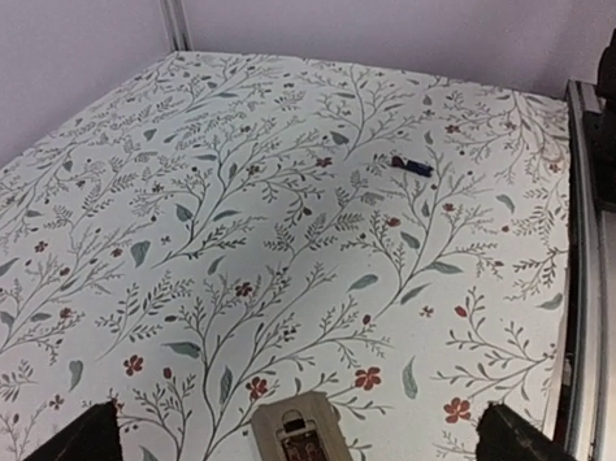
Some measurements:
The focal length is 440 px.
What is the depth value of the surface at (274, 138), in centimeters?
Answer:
I'd estimate 51.1 cm.
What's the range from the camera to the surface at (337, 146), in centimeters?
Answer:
It's roughly 48.4 cm from the lens.
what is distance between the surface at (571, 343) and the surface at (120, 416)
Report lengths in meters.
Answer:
Roughly 0.331 m in a straight line.
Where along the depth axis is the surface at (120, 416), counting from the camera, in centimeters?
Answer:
Maybe 27.0 cm.
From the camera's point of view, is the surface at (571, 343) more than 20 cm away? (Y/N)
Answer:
Y.
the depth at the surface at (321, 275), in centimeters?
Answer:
35.1 cm from the camera.
